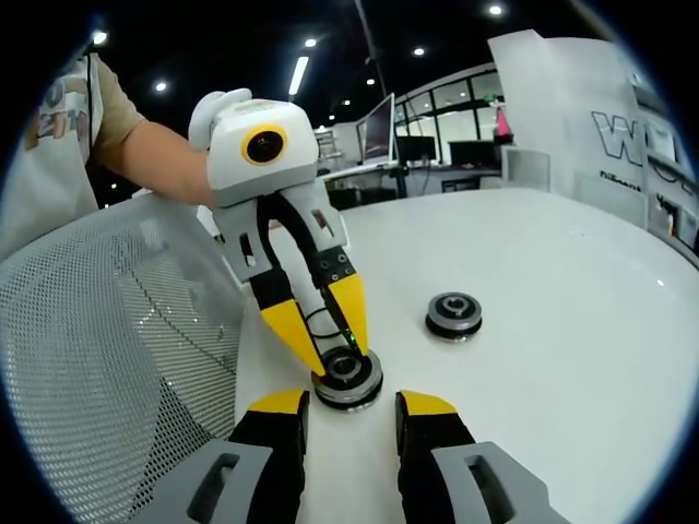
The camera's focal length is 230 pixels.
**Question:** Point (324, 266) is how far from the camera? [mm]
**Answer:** 135 mm.

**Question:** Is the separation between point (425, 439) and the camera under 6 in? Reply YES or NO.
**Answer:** YES.

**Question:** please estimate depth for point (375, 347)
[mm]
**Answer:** 161 mm.

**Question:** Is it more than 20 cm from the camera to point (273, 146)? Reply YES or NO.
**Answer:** NO.

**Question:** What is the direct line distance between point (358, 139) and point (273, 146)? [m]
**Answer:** 4.905 m.

